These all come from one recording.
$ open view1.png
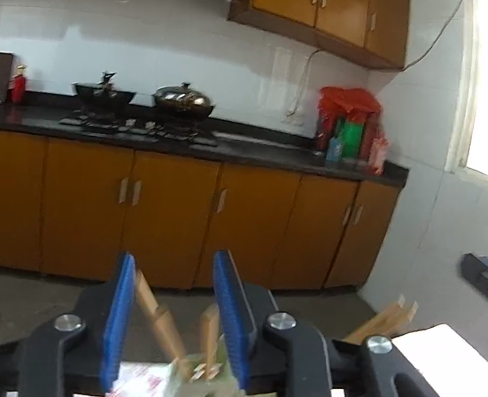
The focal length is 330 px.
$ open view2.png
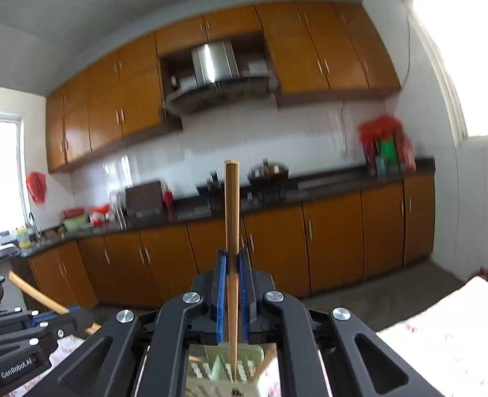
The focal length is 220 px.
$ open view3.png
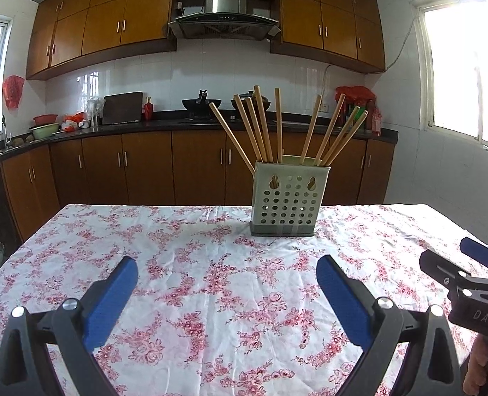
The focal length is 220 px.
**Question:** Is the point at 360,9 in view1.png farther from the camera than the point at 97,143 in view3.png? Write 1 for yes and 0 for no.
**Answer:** 1

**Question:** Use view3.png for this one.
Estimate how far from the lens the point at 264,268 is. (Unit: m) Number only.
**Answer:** 0.32

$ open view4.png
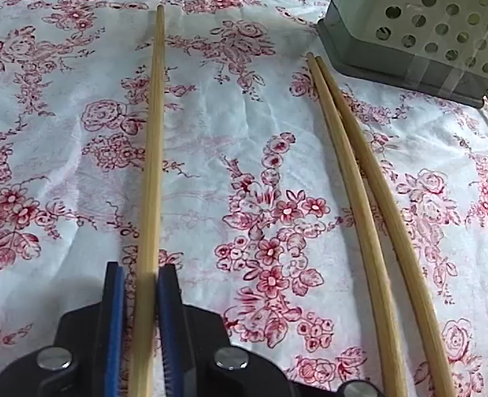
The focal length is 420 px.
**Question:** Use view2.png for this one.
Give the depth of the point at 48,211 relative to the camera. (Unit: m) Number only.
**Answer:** 1.63

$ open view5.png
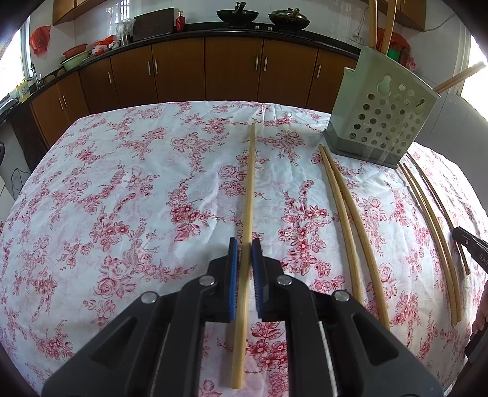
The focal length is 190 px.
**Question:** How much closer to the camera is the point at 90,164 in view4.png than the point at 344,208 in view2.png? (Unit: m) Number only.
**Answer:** 1.15

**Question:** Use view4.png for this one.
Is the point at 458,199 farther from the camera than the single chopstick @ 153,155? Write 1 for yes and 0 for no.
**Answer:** 1

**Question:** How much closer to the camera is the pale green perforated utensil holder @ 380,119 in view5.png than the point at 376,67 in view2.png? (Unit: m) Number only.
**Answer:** 1.16

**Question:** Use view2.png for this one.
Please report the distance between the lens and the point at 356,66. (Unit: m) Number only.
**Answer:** 1.34

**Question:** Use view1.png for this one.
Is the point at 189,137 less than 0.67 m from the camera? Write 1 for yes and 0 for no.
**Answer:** 0

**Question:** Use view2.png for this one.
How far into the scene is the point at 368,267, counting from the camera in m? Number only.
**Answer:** 1.34

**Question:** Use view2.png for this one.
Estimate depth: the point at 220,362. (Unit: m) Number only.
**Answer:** 0.22

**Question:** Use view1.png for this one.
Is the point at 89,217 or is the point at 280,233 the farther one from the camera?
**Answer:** point at 280,233

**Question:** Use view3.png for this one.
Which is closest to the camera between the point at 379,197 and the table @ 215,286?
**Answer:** table @ 215,286

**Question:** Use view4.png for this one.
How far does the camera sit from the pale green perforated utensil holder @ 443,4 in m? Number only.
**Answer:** 0.20

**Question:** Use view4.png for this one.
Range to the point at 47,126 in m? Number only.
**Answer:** 0.16

